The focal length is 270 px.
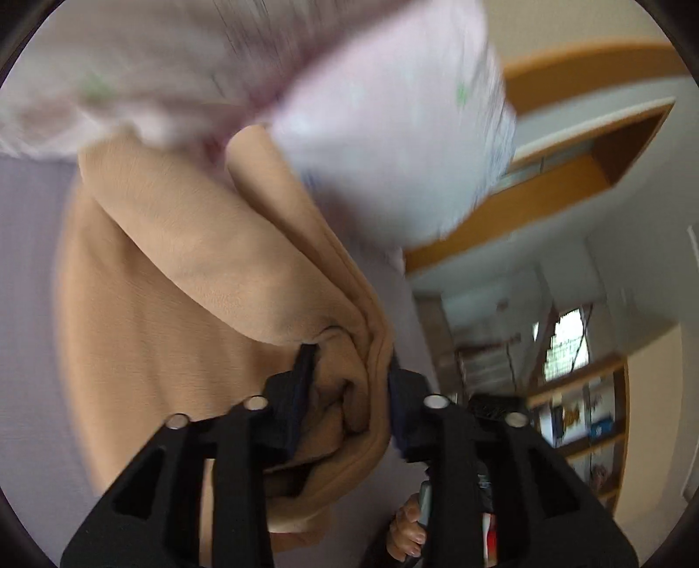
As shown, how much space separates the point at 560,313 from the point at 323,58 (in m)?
4.079

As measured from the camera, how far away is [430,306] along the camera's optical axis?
368.5cm

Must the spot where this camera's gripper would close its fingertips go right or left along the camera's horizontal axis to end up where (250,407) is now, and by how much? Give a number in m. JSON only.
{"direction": "left", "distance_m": 0.030}

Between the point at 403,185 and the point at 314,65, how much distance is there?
183mm

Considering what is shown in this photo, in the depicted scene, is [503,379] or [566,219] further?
[503,379]

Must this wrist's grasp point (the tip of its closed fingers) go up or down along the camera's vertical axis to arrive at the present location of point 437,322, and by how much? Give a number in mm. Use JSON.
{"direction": "down", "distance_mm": 494}

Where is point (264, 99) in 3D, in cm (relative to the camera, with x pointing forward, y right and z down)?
(19.9, -7.7, -17.2)

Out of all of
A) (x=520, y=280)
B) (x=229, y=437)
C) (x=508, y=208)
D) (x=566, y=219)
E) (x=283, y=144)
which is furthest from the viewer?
(x=520, y=280)

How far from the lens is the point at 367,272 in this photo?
47.9cm

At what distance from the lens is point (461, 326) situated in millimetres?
3710

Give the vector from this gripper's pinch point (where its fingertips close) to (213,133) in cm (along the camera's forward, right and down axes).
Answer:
(6.0, -11.8, -16.9)

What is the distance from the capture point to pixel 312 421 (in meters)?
0.097

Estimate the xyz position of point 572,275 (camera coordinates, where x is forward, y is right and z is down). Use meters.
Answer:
(2.684, 3.010, -0.126)

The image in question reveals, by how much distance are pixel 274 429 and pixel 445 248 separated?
1.889m

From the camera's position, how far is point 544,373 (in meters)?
2.930

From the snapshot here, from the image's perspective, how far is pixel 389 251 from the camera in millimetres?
543

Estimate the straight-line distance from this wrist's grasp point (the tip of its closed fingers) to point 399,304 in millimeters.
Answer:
450

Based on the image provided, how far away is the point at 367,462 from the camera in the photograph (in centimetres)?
9.1

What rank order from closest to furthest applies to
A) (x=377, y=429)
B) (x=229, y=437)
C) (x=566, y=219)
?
(x=229, y=437)
(x=377, y=429)
(x=566, y=219)

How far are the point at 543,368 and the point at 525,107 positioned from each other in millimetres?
3830

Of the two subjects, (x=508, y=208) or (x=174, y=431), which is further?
(x=508, y=208)

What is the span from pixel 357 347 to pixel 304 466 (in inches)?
2.26

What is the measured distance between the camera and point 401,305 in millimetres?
572

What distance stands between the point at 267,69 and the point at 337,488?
0.268 meters

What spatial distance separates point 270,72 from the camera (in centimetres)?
16.4

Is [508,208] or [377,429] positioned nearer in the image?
[377,429]

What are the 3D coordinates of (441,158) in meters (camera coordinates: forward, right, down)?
(0.296, 0.116, -0.157)
